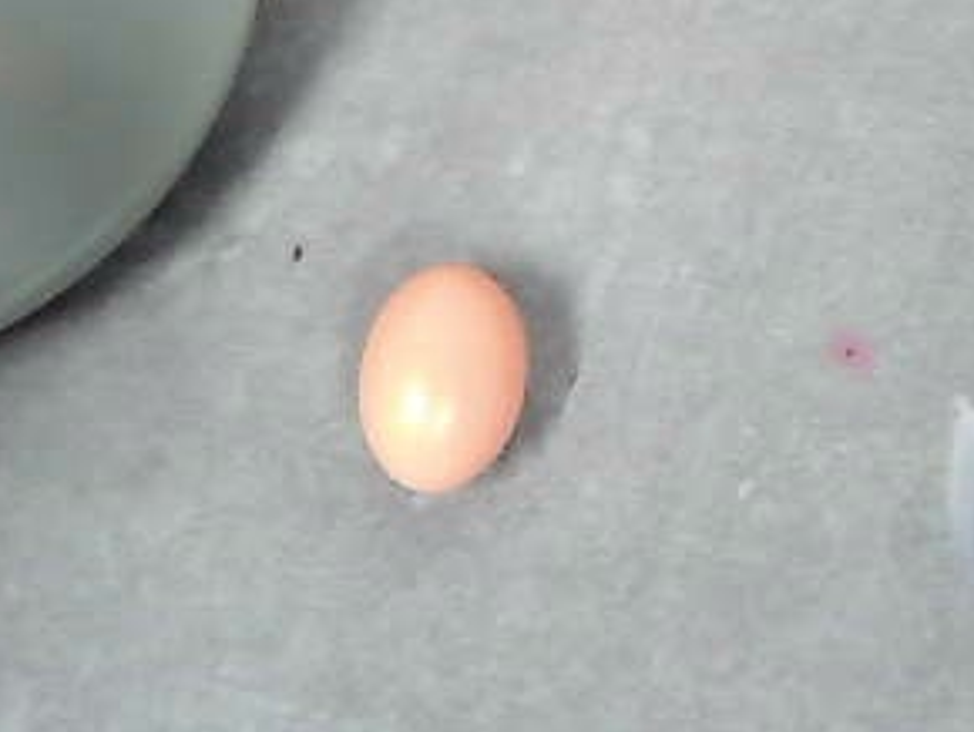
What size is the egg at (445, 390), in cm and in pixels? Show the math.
Actual size: about 5.6 cm
Endpoints: (445, 266), (445, 488)
Size in pixels = 488 - 266 = 222 px
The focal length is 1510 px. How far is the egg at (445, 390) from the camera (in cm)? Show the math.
Distance from the camera = focal length * actual size / size in pixels = 1510 * 5.6 / 222 = 38.1 cm
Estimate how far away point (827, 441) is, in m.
0.376
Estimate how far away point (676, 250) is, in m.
0.410
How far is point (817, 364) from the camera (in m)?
0.385
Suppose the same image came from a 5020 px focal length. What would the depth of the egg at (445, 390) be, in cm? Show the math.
Distance from the camera = focal length * actual size / size in pixels = 5020 * 5.6 / 222 = 126.6 cm
